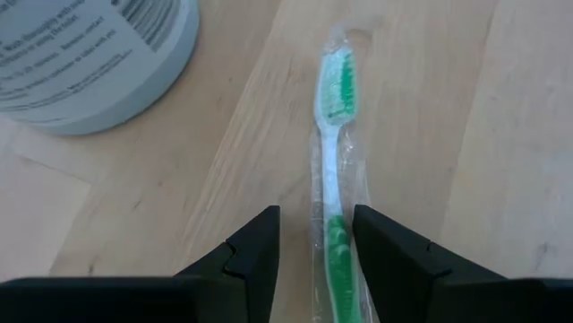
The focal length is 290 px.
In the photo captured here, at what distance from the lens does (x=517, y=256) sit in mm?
97

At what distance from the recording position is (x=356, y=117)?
0.370ft

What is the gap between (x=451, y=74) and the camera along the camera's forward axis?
113mm

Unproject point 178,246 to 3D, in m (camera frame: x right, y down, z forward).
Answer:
(-0.041, 0.031, 0.109)

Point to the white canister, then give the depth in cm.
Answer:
(89, 54), 8.9 cm

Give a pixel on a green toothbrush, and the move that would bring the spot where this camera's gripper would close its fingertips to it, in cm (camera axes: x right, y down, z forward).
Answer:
(335, 152), offset (0.7, -2.3, -0.1)

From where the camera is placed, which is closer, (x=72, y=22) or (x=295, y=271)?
(x=72, y=22)

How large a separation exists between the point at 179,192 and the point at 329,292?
6.7 cm

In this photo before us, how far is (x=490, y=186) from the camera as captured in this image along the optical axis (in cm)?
10.2

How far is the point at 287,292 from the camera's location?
0.332 feet

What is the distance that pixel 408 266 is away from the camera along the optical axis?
0.217 ft

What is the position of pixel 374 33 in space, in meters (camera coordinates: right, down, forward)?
(0.036, -0.054, 0.120)

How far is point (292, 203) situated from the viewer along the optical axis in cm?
10.8

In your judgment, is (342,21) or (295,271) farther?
(342,21)

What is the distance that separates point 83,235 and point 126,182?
26mm

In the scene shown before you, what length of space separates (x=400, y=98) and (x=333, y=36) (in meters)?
0.039

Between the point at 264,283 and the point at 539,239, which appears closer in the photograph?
the point at 264,283

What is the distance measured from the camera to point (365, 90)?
115 mm

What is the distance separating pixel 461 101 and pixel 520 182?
35mm

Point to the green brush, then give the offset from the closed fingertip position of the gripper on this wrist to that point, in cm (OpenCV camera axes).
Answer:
(333, 170), offset (0.6, -1.7, -0.4)
